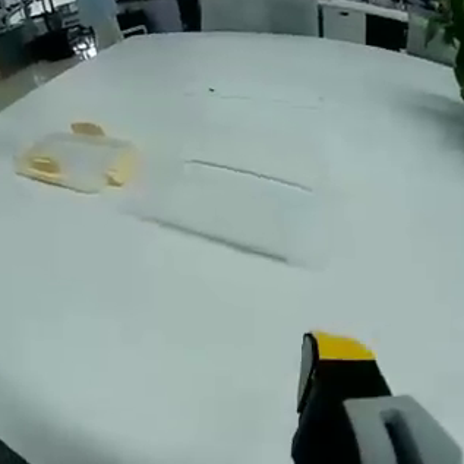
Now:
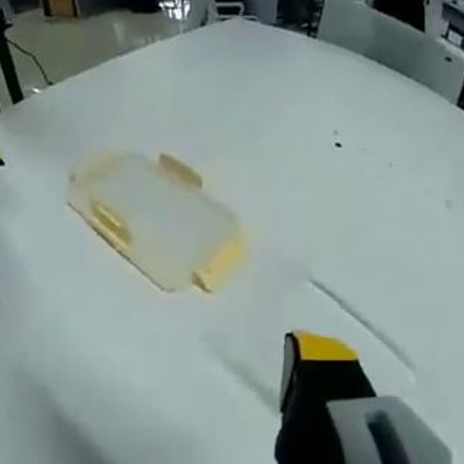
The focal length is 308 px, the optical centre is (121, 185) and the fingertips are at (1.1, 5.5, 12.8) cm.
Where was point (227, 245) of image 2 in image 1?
[126, 155]
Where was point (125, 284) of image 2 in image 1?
[61, 198]
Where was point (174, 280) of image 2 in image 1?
[94, 185]
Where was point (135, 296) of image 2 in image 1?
[69, 201]
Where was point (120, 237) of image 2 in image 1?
[52, 172]
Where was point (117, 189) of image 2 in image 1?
[46, 150]
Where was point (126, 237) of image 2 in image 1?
[56, 169]
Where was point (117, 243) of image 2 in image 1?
[52, 178]
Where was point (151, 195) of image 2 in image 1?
[70, 150]
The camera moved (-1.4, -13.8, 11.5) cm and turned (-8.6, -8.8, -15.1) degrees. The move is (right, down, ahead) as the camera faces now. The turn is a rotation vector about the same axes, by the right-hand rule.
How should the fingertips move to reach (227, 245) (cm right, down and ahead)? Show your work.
Same point in image 1: (126, 155)
Lens distortion: small
With the camera's turn undone = (126, 155) rotated by (8.6, 8.8, 15.1) degrees = (188, 116)
Disparity in y = 116 − 245 = -129 px
Pixels from centre = 116 − 185 = -69 px
Depth = (focal length × move down − pixels from centre × move ahead) / disparity = (308 × (-13.8) − (-69) × 11.5) / (-129) = (-4250.4 − (-793.5)) / (-129) = -3456.9 / (-129) = 26.8 cm
Right of the camera ≈ 9.7 cm
Down from the camera ≈ 5.6 cm
From the fingertips = (right, down, depth) − fingertips = (9.7, 5.6, 26.8) − (1.1, 5.5, 12.8) = (8.6, 0.1, 14.0) cm
Between the fingers? no
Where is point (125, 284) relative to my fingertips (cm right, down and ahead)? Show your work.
Same point in image 1: (61, 198)
Lens distortion: small
With the camera's turn undone = (61, 198) rotated by (8.6, 8.8, 15.1) degrees = (113, 142)
Disparity in y = 142 − 284 = -142 px
Pixels from centre = 142 − 185 = -43 px
Depth = (focal length × move down − pixels from centre × move ahead) / disparity = (308 × (-13.8) − (-43) × 11.5) / (-142) = (-4250.4 − (-494.5)) / (-142) = -3755.9 / (-142) = 26.4 cm
Right of the camera ≈ 0.3 cm
Down from the camera ≈ 8.9 cm
From the fingertips = (right, down, depth) − fingertips = (0.3, 8.9, 26.4) − (1.1, 5.5, 12.8) = (-0.8, 3.4, 13.6) cm
Between the fingers? no
